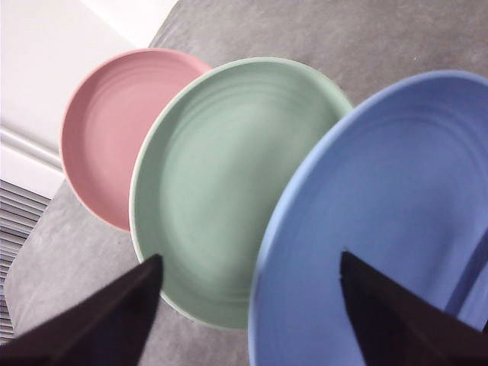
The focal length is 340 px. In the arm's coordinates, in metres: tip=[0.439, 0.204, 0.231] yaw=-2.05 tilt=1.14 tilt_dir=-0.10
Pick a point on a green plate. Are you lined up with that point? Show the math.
Green plate: at (223, 150)
Going straight down, the gripper lands at: (273, 275)
Error right in the picture ≈ -0.057 m
Error up in the picture ≈ 0.112 m
Picture right, in the arm's axes = (cos(yaw), sin(yaw)) = (cos(-2.05), sin(-2.05)) = (-0.461, -0.887)
Picture up, in the arm's axes = (-sin(yaw), cos(yaw)) = (0.887, -0.461)
Move = error right × picture right + error up × picture up = -0.057 × (-0.461, -0.887) + 0.112 × (0.887, -0.461) = (0.126, -0.001) m
Target = tip + move = (0.439, 0.204) + (0.126, -0.001) = (0.565, 0.203) m
Distance to move = √(0.126² + (-0.001)²) = 0.126 m
Lined up (within 0.02 m)? 0.126 ≥ 0.02, so no
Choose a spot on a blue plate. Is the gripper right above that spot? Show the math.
Blue plate: at (390, 190)
Going straight down, the gripper lands at: (273, 275)
Error right in the picture ≈ 0.040 m
Error up in the picture ≈ 0.048 m
Picture right, in the arm's axes = (cos(yaw), sin(yaw)) = (cos(-2.05), sin(-2.05)) = (-0.461, -0.887)
Picture up, in the arm's axes = (-sin(yaw), cos(yaw)) = (0.887, -0.461)
Move = error right × picture right + error up × picture up = 0.040 × (-0.461, -0.887) + 0.048 × (0.887, -0.461) = (0.024, -0.058) m
Target = tip + move = (0.439, 0.204) + (0.024, -0.058) = (0.463, 0.146) m
Distance to move = √(0.024² + (-0.058)²) = 0.063 m
Lined up (within 0.02 m)? 0.063 ≥ 0.02, so no
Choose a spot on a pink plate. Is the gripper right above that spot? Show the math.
Pink plate: at (114, 107)
Going straight down, the gripper lands at: (273, 275)
Error right in the picture ≈ -0.188 m
Error up in the picture ≈ 0.221 m
Picture right, in the arm's axes = (cos(yaw), sin(yaw)) = (cos(-2.05), sin(-2.05)) = (-0.461, -0.887)
Picture up, in the arm's axes = (-sin(yaw), cos(yaw)) = (0.887, -0.461)
Move = error right × picture right + error up × picture up = -0.188 × (-0.461, -0.887) + 0.221 × (0.887, -0.461) = (0.283, 0.065) m
Target = tip + move = (0.439, 0.204) + (0.283, 0.065) = (0.722, 0.269) m
Distance to move = √(0.283² + 0.065²) = 0.290 m
Lined up (within 0.02 m)? 0.290 ≥ 0.02, so no
